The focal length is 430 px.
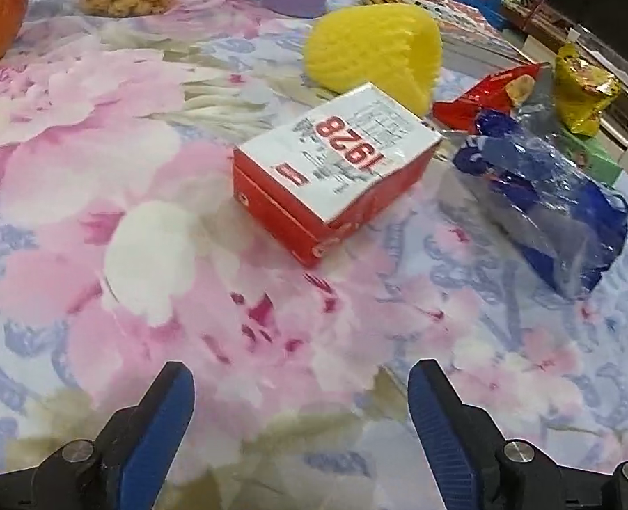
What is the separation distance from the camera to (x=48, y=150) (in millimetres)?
167

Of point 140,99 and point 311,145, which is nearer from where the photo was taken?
point 311,145

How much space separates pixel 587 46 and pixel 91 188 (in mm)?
1649

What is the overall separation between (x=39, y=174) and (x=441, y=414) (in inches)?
7.03

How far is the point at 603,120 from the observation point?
1106 mm

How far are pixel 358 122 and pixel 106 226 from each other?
115 mm

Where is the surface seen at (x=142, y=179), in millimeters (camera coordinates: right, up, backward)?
(-73, 32, -171)

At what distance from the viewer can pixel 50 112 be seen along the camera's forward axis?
18.5cm

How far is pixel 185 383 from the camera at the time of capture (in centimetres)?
10.7

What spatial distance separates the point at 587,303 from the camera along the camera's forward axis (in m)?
0.196

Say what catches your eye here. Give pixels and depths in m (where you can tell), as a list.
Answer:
- yellow foam net [377, 49]
- crumpled blue plastic wrapper [548, 202]: 0.174 m
- red wrapper [492, 94]: 0.257 m
- yellow snack bag [583, 87]: 0.214 m

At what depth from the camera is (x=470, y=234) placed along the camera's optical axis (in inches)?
7.93

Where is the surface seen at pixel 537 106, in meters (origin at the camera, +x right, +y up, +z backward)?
(0.134, 0.088, -0.221)

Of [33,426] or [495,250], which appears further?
[495,250]

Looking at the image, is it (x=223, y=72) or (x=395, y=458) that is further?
(x=223, y=72)

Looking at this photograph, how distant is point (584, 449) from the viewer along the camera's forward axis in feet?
0.455

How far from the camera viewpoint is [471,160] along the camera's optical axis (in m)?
0.210

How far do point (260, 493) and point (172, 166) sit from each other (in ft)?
0.449
